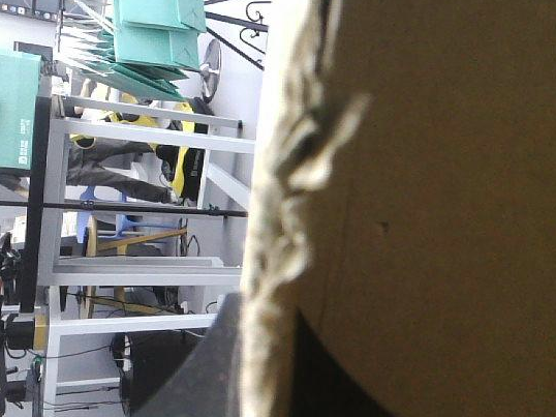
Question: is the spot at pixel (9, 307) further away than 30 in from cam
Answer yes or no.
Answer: Yes.

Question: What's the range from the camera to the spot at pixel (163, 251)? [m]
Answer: Roughly 4.144 m from the viewpoint.

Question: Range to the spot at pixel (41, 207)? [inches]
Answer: Looks like 67.2 in.

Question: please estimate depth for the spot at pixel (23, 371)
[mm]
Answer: About 2462 mm.

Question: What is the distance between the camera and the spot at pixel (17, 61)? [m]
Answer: Close to 1.889 m.

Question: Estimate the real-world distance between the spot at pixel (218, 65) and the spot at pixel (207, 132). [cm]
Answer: 50.4 cm

